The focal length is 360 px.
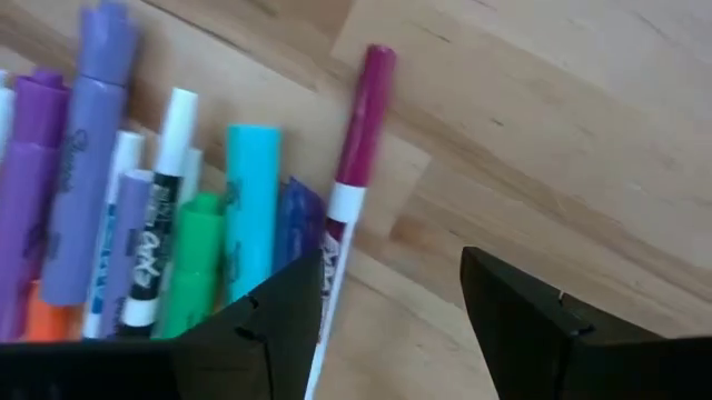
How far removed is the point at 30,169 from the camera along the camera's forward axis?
15.0 cm

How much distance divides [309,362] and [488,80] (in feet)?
0.347

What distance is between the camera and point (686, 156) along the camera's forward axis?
0.116 metres

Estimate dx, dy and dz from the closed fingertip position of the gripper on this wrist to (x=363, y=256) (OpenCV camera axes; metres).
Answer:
(-0.010, 0.003, 0.033)

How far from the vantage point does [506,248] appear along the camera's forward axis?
5.15 inches

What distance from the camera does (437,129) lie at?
0.427 ft

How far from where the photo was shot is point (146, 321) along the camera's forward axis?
141mm

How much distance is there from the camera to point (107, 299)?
0.150 meters

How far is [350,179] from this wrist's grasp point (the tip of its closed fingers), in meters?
0.037

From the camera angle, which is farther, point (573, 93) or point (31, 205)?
point (31, 205)

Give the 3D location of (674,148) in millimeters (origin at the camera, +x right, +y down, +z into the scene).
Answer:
(102, -17, 116)

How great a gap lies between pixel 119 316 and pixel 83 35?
0.366ft

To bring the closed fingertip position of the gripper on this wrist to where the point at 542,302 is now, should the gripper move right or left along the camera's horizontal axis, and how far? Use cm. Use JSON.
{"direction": "right", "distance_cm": 2.5}

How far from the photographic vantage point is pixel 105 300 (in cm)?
15.0

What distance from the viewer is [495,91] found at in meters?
0.125

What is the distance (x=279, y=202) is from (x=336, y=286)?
0.040m

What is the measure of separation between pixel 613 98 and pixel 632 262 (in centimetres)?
5.6

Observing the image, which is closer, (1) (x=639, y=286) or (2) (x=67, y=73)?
(1) (x=639, y=286)

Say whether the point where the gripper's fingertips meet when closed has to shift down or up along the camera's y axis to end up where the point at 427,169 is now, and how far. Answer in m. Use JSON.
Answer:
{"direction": "up", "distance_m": 0.030}

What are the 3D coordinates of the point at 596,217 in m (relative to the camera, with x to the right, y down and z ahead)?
(0.081, 0.006, 0.124)

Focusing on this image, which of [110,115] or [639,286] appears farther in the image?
[110,115]

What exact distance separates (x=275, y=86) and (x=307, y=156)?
30 mm

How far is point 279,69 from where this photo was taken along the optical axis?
0.138 meters

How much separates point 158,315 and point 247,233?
5.3 cm

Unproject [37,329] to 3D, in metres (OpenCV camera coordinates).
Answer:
(-0.149, 0.059, 0.164)
